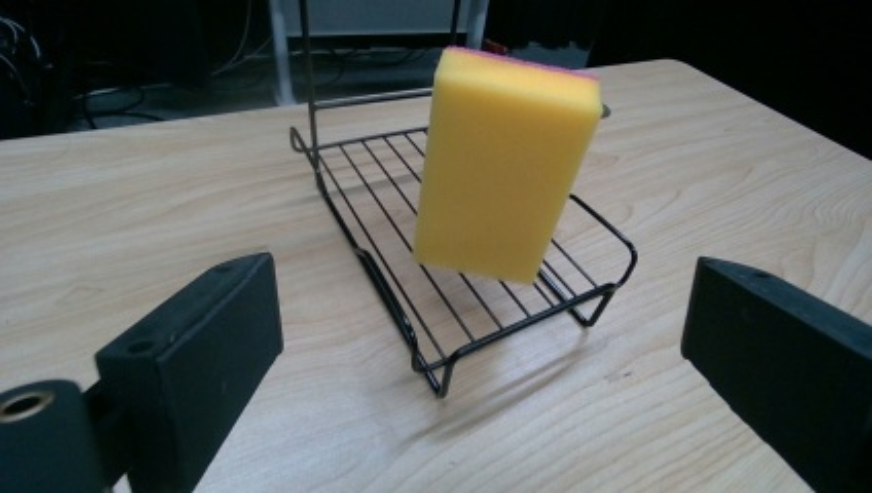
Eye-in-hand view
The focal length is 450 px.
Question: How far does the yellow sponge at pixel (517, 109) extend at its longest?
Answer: The estimated length of the yellow sponge at pixel (517, 109) is 10.8 centimeters.

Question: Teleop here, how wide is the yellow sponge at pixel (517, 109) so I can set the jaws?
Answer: The width across the yellow sponge at pixel (517, 109) works out to 6.6 centimeters.

